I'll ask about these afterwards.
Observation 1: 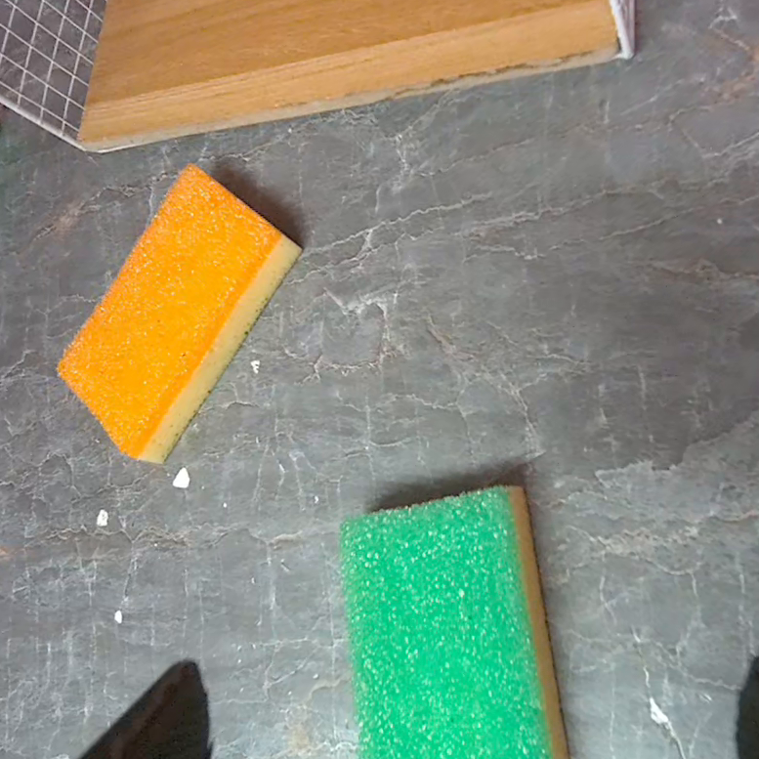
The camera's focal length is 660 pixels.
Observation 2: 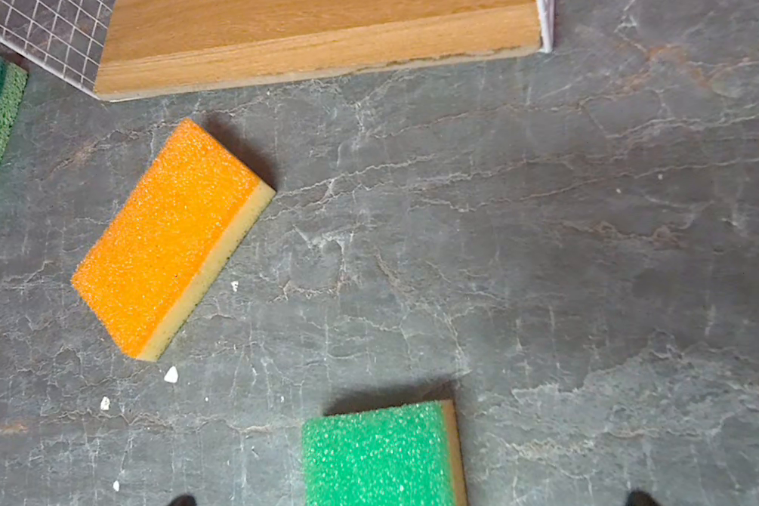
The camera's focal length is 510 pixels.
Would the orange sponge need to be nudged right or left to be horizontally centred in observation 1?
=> Right
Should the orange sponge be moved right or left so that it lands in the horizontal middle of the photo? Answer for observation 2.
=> Right
